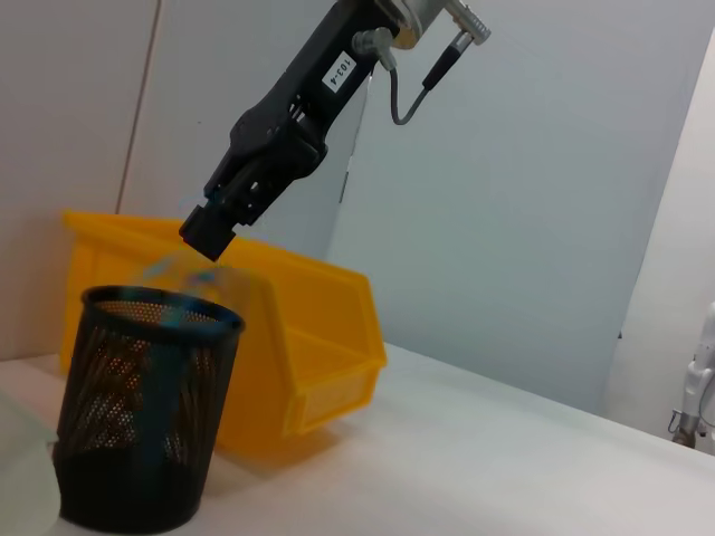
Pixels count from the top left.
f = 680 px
camera to pixel [467, 327] distance pls
Reply in plain English.
Close to 915 mm.
please estimate depth for pixel [600, 197]
Reply in plain English.
The depth is 867 mm.
If you stretched a string from pixel [467, 327] straight to pixel [684, 174], how long would it be? Reply in plain English.
Around 1797 mm.
distance camera the pen holder at [146, 424]
Reply in plain English.
Approximately 327 mm.
Pixel [320, 271] or pixel [514, 46]: which one is nearer the camera? Reply in plain English.
Pixel [320, 271].
